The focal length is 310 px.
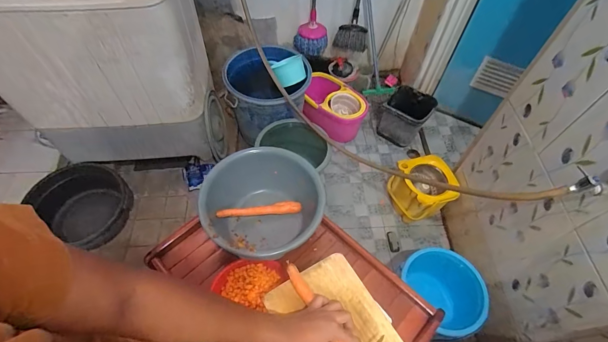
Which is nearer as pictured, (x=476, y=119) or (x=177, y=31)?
(x=177, y=31)

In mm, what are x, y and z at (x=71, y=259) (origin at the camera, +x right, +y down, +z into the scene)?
(-217, 83, 289)

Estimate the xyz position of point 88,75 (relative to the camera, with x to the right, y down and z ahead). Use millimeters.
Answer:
(-719, -318, 1059)

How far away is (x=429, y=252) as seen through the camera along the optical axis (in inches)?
45.27

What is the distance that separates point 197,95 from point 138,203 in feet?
2.193

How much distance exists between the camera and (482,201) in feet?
4.065

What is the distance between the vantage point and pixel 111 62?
1.033 meters

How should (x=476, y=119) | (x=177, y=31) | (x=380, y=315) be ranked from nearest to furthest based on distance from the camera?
1. (x=380, y=315)
2. (x=177, y=31)
3. (x=476, y=119)

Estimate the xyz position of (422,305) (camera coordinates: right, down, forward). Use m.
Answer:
(0.293, 0.335, 0.761)

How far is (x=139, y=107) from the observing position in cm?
121.0

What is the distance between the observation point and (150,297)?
0.347 m

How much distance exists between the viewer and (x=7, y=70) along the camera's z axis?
1.019m

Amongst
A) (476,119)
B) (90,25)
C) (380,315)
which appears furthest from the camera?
(476,119)

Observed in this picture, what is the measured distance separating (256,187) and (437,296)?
767 mm

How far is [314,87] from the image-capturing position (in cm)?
181.5

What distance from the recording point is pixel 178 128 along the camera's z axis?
1414 millimetres

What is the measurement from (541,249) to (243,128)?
4.279 ft

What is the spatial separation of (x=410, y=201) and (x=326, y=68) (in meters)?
0.974

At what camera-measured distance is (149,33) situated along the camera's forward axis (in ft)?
3.221

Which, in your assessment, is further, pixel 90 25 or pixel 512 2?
pixel 512 2

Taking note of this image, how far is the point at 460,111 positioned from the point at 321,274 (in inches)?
64.88

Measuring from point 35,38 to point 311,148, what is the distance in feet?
3.342

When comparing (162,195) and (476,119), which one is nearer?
(162,195)
